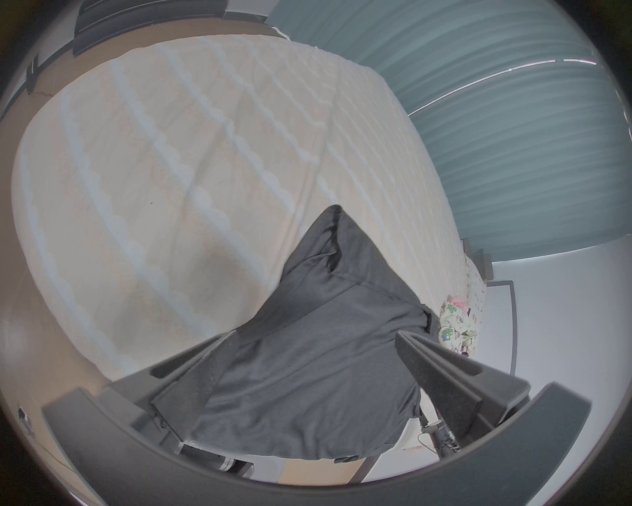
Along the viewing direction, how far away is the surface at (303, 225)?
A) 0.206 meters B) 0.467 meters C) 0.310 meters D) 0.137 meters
A
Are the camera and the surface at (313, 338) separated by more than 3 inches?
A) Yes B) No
A
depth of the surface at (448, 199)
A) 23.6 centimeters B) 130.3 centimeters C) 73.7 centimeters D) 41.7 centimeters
B
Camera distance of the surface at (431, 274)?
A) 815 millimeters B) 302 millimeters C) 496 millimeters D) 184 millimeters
C
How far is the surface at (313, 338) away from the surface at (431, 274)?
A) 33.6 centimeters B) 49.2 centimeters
B
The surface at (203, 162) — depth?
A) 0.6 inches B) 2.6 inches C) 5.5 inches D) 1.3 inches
C
